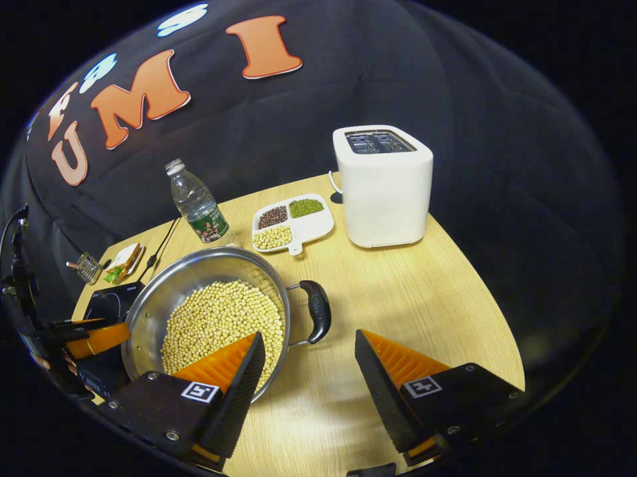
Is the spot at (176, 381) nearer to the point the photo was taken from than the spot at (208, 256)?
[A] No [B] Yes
B
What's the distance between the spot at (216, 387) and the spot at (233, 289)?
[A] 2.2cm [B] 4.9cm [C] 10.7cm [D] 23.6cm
D
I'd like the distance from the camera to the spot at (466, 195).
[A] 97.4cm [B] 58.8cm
B
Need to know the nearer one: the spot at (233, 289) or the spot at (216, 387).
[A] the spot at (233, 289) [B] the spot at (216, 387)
B
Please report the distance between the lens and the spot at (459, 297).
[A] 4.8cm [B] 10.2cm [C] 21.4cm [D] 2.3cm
C
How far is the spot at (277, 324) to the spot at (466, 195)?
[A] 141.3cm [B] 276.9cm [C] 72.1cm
C
